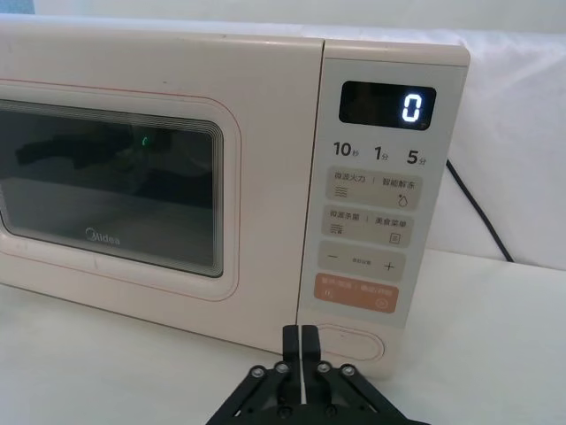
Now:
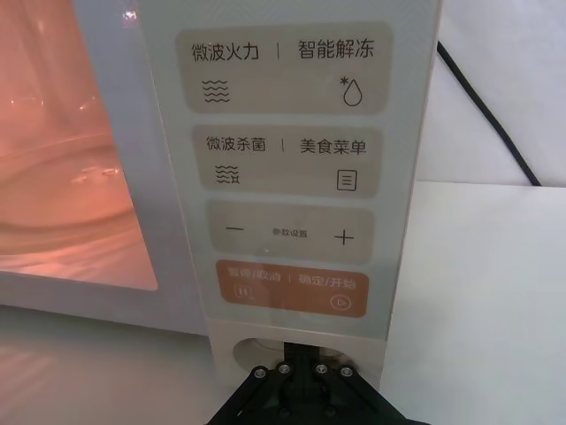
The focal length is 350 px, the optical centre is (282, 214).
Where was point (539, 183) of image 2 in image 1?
[512, 260]
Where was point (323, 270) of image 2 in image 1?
[375, 283]
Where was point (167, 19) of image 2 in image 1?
[327, 160]
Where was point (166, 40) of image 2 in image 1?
[324, 168]
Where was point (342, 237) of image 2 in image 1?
[388, 266]
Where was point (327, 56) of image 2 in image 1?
[394, 185]
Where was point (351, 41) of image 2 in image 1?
[405, 181]
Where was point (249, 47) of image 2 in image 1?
[361, 177]
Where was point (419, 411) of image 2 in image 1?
[417, 391]
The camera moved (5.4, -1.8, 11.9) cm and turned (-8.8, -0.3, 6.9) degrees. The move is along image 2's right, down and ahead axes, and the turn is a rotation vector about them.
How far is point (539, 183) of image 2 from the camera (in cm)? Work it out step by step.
Match in image 1: (512, 260)
Lens distortion: small
With the camera's turn undone = (512, 260) rotated by (8.8, 0.3, -6.9) degrees = (515, 178)
Disparity in x = 515 - 539 = -24 px
Pixels from centre = 515 - 282 = 233 px
Depth = (focal length * move right - pixels from centre * move ahead) / disparity = (350 * 5.4 - 233 * 11.9) / (-24) = (1890 - 2772.7) / (-24) = -882.7 / (-24) = 36.8 cm
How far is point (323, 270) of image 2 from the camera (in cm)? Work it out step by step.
Match in image 1: (375, 283)
Lens distortion: small
With the camera's turn undone = (375, 283) rotated by (8.8, 0.3, -6.9) degrees = (380, 217)
Disparity in x = 380 - 323 = 57 px
Pixels from centre = 380 - 282 = 98 px
Depth = (focal length * move right - pixels from centre * move ahead) / disparity = (350 * 5.4 - 98 * 11.9) / 57 = (1890 - 1166.2) / 57 = 723.8 / 57 = 12.7 cm
